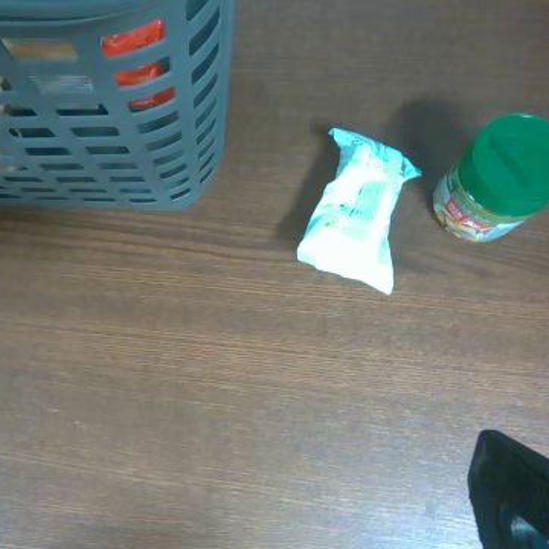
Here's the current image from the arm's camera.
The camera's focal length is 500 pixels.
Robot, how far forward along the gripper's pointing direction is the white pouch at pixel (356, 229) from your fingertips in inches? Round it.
~11 inches
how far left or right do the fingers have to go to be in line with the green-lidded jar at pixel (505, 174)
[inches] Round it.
right 7 inches
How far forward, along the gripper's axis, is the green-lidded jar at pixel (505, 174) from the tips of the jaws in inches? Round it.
~10 inches
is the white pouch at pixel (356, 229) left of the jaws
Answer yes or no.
no
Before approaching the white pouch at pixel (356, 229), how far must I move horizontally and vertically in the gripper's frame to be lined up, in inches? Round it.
right 4 inches, down 2 inches
